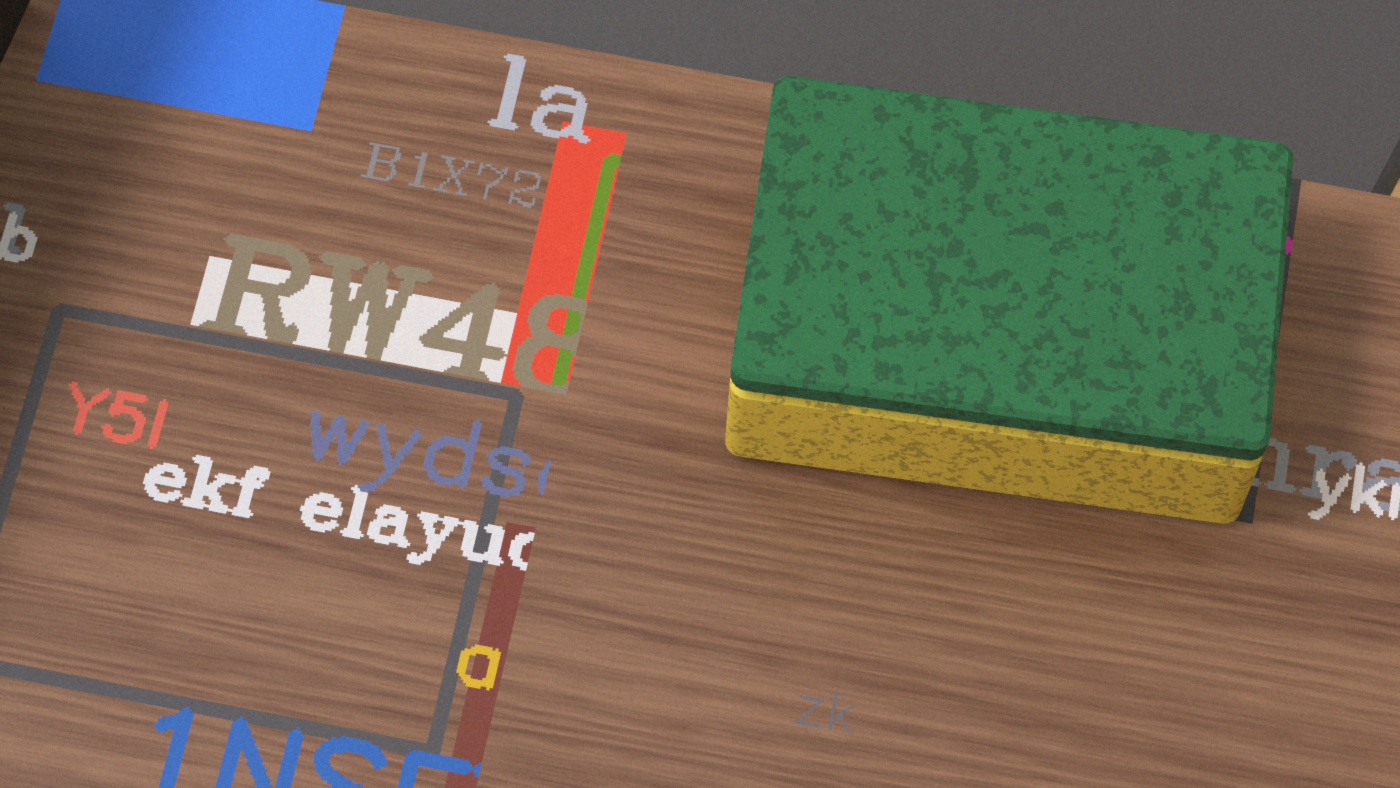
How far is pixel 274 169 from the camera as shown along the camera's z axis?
63.2 cm

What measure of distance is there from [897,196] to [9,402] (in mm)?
150

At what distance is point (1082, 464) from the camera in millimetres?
594

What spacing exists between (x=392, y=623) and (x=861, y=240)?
0.319 feet

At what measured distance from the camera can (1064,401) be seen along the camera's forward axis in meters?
0.582

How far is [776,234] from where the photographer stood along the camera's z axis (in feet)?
1.946

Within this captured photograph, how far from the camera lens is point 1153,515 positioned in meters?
0.610

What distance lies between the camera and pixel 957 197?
0.597 m

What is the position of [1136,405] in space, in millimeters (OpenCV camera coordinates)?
(68, 2, 582)

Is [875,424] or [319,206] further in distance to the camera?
[319,206]

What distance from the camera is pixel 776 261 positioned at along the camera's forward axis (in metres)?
0.591

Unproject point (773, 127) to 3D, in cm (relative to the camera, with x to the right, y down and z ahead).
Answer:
(1.2, -4.3, 60.1)

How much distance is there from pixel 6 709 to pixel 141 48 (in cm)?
12.2

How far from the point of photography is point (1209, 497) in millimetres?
599

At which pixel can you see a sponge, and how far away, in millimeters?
[1011, 300], 589 millimeters

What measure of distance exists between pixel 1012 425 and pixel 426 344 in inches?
4.00
